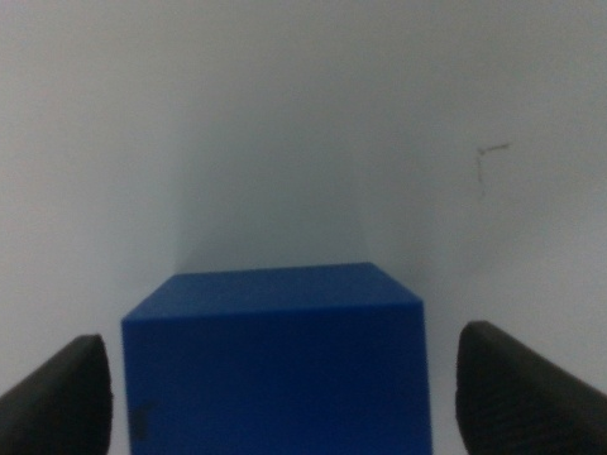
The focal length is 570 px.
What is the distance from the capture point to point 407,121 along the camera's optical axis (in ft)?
0.499

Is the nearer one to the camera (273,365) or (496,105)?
(273,365)

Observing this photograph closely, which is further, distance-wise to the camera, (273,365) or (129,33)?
(129,33)

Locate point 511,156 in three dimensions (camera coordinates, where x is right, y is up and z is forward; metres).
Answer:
(0.054, 0.019, 0.153)

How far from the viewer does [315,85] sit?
0.496ft

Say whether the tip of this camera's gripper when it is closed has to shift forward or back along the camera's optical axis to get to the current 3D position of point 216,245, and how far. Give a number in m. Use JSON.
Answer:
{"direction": "forward", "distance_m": 0.032}

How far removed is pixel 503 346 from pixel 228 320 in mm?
49

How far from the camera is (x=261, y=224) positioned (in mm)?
151

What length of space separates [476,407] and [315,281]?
0.041 metres

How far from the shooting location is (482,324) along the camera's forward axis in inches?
4.60

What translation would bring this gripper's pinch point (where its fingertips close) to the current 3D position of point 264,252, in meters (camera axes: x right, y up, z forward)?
(-0.008, 0.023, 0.033)

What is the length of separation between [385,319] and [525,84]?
7.4cm

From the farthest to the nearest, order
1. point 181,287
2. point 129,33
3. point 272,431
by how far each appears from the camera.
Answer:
point 129,33 → point 181,287 → point 272,431

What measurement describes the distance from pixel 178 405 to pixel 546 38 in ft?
0.422

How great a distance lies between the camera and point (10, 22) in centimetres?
14.9

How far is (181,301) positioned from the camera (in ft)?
0.367

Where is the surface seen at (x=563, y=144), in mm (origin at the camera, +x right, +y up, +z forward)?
(67, 22, 153)

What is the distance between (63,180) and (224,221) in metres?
0.044

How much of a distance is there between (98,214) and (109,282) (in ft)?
0.061

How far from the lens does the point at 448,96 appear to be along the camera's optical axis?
0.499 ft

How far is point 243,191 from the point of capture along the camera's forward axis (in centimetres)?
15.1

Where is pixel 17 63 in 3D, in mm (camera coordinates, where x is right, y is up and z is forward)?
(-76, 44, 149)

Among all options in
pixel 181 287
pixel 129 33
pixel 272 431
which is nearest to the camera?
pixel 272 431

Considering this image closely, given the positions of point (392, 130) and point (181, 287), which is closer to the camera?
point (181, 287)

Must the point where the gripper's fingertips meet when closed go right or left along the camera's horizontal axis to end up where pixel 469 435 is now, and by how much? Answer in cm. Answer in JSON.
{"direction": "right", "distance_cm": 3.5}

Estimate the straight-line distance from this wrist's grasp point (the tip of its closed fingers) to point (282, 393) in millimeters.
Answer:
22

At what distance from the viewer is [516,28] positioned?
152mm
